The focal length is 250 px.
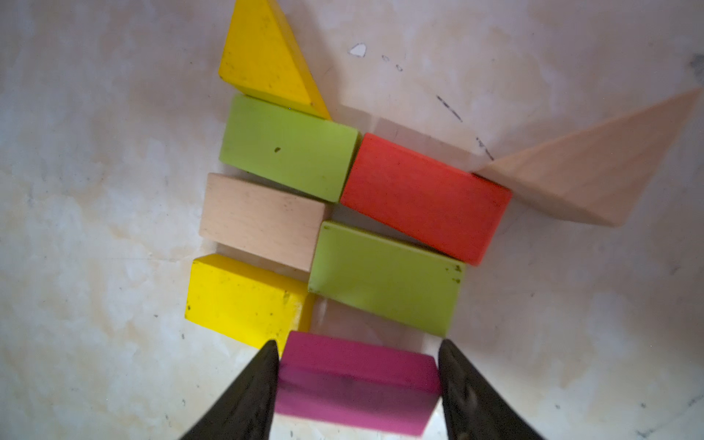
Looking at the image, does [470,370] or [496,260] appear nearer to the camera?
[470,370]

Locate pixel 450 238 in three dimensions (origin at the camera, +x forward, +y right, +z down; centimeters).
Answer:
(9.8, 3.8, 0.8)

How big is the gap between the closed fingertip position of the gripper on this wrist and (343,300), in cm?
2.2

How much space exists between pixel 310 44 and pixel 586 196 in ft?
0.41

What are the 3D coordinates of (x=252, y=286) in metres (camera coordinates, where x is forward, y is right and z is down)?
(0.117, -0.048, 0.031)

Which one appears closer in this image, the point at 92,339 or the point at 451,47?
the point at 451,47

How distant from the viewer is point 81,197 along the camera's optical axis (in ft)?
0.50

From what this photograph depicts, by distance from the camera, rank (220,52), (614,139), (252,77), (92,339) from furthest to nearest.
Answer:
(92,339) → (220,52) → (252,77) → (614,139)

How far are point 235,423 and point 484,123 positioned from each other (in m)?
0.13

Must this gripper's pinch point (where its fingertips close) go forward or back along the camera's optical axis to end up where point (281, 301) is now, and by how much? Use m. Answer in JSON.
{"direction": "forward", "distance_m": 0.019}

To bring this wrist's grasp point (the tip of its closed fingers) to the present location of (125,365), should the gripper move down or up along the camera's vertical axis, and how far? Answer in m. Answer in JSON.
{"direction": "down", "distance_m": 0.035}

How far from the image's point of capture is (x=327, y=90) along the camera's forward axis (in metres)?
0.12

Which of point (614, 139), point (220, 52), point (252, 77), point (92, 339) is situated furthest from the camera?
point (92, 339)

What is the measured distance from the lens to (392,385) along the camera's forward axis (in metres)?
0.09

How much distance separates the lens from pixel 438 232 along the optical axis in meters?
0.10

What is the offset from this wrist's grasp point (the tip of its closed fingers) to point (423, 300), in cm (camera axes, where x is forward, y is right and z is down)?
(0.6, 2.8, -1.9)

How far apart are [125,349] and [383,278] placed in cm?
16.9

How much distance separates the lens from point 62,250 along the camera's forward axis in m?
0.16

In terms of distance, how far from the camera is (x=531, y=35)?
0.10 meters

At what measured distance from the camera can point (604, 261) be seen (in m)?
0.10

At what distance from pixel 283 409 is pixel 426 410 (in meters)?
0.05

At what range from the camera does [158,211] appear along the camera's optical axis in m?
0.14

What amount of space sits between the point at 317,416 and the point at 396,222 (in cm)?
7.5

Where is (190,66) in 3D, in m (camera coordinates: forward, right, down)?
(0.133, -0.088, -0.076)

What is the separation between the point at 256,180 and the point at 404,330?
10.1cm

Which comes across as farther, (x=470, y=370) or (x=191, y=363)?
(x=191, y=363)

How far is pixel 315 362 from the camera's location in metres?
0.09
